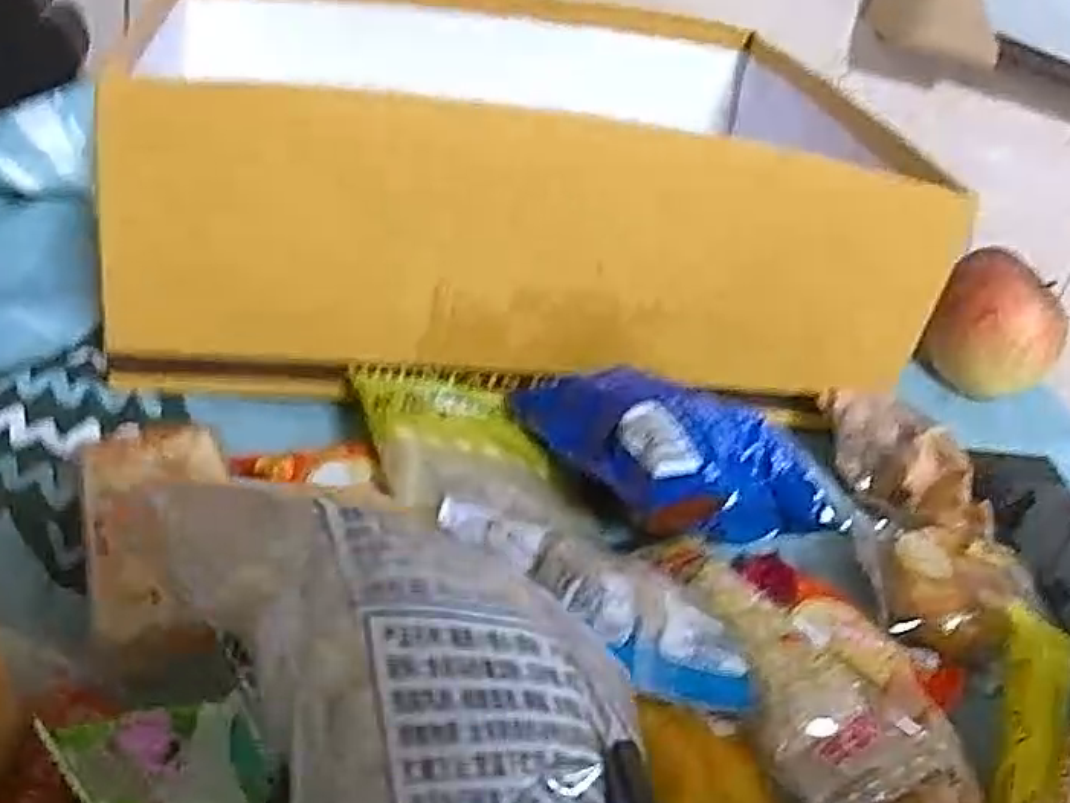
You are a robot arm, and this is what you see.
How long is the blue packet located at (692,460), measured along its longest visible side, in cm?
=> 12.6 centimeters
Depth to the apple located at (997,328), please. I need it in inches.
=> 15.8 inches
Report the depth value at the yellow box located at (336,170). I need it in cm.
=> 27.9 centimeters
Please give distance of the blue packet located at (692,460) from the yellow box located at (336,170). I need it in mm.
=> 143 millimeters
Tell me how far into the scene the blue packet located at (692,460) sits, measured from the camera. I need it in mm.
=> 282 millimeters
